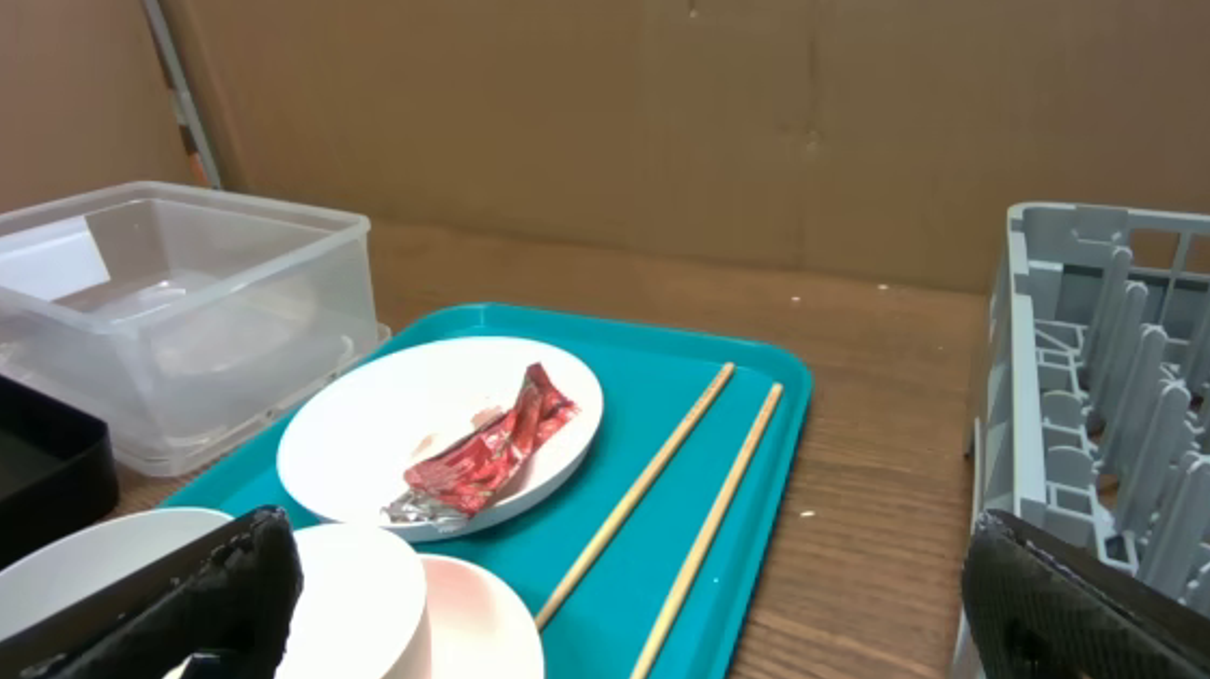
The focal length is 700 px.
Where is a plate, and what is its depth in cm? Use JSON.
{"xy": [415, 391], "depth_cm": 46.3}
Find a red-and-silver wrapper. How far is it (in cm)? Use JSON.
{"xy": [454, 479], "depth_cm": 35.2}
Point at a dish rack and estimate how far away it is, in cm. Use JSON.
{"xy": [1096, 371], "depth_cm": 40.8}
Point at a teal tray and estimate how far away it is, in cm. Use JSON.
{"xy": [656, 365], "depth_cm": 48.9}
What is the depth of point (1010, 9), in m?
0.483
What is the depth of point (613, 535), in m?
0.345
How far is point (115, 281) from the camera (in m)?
0.626
